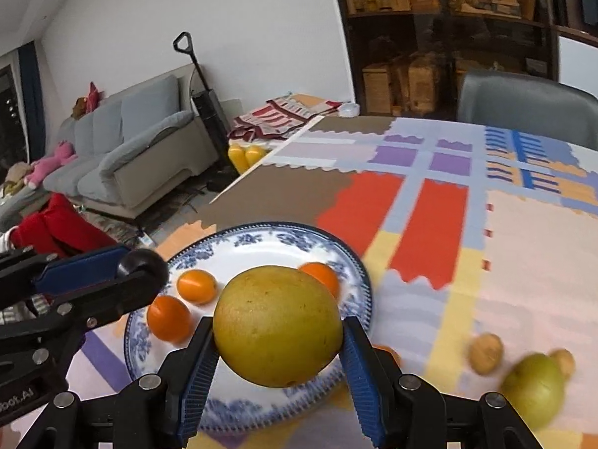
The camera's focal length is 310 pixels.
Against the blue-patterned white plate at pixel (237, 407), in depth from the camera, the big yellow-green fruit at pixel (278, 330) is closer.
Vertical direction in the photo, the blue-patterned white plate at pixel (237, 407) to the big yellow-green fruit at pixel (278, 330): up.
